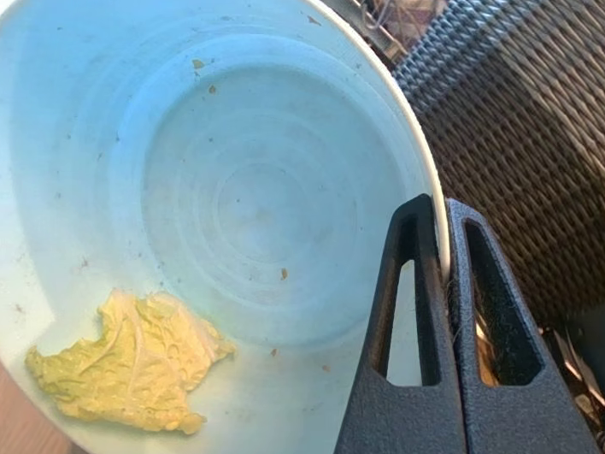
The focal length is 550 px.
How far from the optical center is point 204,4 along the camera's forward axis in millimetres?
136

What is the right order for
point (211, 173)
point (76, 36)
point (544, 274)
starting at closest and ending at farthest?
point (76, 36)
point (211, 173)
point (544, 274)

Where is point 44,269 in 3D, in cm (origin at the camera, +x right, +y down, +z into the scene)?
(-7.5, 1.3, 17.6)

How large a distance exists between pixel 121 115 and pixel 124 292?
0.056 meters

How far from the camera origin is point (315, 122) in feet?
0.530

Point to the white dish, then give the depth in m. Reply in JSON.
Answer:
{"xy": [187, 207], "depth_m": 0.188}

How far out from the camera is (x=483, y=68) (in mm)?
503

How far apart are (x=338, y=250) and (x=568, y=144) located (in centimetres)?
35.0

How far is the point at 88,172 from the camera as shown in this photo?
177 millimetres

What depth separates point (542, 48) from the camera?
449 millimetres

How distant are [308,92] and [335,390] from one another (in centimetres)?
9.1

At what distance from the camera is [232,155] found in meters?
0.178

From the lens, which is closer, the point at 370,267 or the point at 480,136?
the point at 370,267

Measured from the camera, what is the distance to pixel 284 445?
0.165m

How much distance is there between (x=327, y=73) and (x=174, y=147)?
57 millimetres

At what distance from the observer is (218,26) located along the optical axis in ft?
0.476

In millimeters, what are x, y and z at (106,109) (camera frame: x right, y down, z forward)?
(-55, -34, 169)

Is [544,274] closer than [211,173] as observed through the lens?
No
